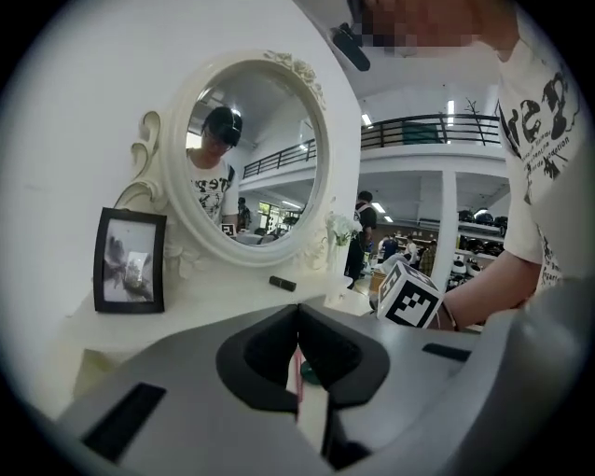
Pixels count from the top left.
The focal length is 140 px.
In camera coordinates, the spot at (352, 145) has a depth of 739 mm.
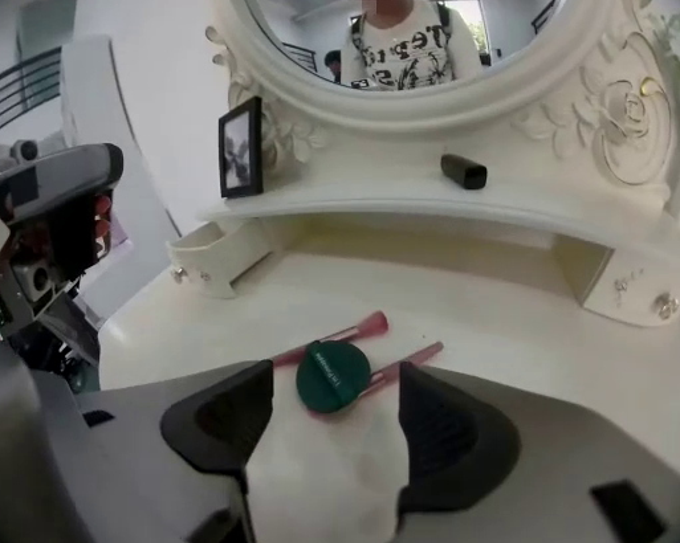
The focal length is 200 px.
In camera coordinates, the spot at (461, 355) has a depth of 133 mm.
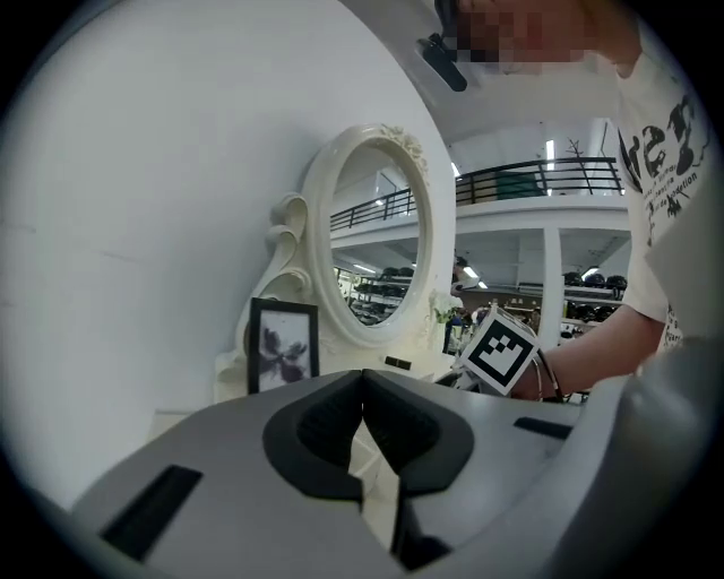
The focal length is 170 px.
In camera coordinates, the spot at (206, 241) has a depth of 219 mm.
